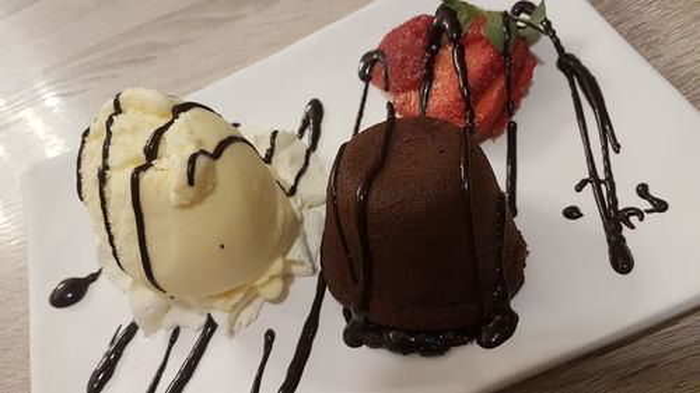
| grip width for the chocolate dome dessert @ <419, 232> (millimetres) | 67 |
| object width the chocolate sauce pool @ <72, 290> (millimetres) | 9 |
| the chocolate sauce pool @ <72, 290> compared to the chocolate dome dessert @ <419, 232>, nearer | chocolate dome dessert |
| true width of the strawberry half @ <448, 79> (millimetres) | 51 |
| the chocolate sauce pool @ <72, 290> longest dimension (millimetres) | 20 |
